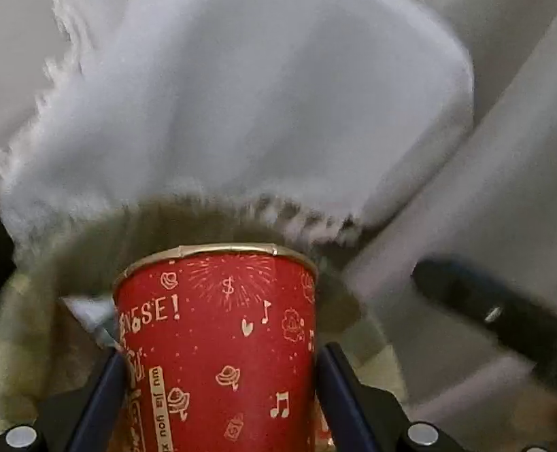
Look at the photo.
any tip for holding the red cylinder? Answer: Grip both sides firmly but gently, don't crush it.
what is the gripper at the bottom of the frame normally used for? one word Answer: Grasping
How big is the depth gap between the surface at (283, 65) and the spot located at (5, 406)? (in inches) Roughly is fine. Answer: 6 in.
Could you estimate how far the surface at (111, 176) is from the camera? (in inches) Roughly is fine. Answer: 10 in.
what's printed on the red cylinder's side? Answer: It has small gold designs, including roses and musical notes, plus some lettering.
